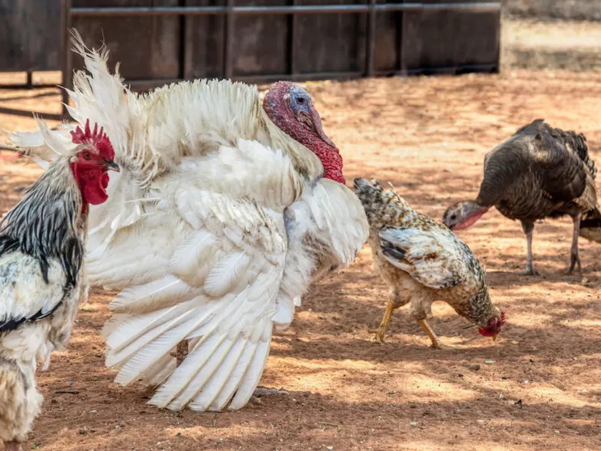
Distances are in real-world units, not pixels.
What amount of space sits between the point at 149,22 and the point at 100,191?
9.58m

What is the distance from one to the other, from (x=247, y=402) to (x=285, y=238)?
0.96m

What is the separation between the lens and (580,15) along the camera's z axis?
29029 millimetres

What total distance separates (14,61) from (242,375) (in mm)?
10154

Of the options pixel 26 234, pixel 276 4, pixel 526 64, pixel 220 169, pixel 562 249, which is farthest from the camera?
pixel 526 64

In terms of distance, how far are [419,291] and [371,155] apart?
19.6 feet

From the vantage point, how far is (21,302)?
387cm

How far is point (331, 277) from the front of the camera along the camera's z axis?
769 cm

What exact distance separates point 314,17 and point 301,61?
0.82 metres

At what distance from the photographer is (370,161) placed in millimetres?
11580

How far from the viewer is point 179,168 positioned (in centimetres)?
515

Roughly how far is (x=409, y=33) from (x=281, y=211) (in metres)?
12.8

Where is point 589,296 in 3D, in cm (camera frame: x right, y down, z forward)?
(243, 60, 726)

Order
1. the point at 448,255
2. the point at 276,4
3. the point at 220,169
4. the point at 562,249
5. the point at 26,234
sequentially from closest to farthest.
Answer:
the point at 26,234
the point at 220,169
the point at 448,255
the point at 562,249
the point at 276,4

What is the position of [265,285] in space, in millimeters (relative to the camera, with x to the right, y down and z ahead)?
(-195, 335, 4794)

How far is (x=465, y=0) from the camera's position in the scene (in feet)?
58.5

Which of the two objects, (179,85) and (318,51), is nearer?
(179,85)

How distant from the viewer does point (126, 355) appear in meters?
4.53

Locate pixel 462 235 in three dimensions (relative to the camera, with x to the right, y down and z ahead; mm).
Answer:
(1697, 103, 9043)

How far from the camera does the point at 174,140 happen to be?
5162 millimetres

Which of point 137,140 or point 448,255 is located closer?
point 137,140

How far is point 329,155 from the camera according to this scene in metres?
5.76

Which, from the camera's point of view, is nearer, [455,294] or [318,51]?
[455,294]
